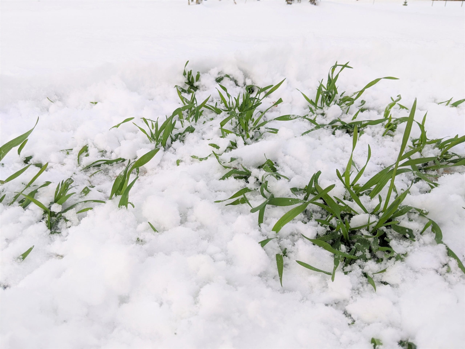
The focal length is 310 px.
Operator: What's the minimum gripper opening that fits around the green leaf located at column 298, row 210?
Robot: 0.008 m
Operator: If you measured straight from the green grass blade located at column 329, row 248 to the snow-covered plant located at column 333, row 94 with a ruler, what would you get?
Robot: 0.313 m
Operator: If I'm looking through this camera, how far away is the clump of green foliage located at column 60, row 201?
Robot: 0.375 m
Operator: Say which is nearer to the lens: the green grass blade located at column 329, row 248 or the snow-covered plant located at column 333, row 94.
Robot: the green grass blade
